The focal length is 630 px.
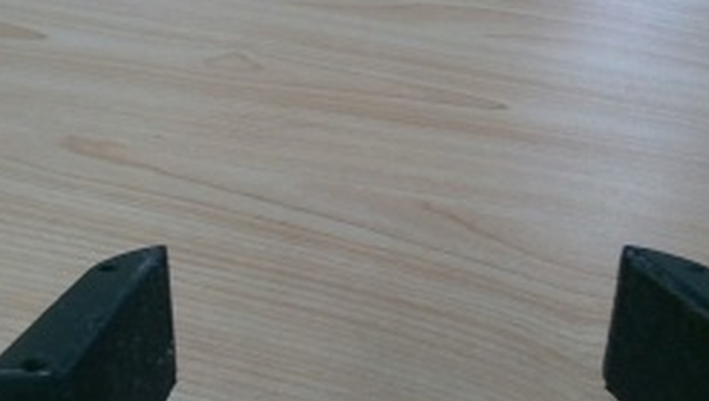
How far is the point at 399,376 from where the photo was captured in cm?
15.6

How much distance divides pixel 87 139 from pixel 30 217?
3.6cm

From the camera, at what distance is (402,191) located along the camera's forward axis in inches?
7.94

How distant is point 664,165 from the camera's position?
223 mm

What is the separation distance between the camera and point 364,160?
0.690 feet

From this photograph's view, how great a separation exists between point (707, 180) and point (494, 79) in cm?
8.4

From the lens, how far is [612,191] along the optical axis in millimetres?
211

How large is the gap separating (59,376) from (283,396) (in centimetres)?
9.5

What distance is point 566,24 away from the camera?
28.2 centimetres

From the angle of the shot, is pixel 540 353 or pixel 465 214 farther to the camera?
pixel 465 214

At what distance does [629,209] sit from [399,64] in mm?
101

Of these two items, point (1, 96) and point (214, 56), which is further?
point (214, 56)

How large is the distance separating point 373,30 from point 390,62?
22mm

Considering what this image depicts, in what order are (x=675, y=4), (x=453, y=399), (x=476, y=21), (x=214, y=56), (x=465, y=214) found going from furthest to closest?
(x=675, y=4), (x=476, y=21), (x=214, y=56), (x=465, y=214), (x=453, y=399)

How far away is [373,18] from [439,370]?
0.547 feet

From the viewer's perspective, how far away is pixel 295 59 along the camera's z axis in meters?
0.247

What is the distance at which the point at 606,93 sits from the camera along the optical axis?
0.819 feet

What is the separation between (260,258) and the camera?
0.583 feet

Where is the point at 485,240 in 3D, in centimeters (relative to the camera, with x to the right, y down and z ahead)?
(4.0, 1.2, 19.0)

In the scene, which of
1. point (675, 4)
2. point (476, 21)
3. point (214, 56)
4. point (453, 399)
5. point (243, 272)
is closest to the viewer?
point (453, 399)

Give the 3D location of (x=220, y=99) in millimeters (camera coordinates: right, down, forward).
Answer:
(-48, -36, 226)

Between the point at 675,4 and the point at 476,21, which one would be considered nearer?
the point at 476,21

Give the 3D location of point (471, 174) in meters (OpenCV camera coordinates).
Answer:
(0.039, -0.008, 0.210)
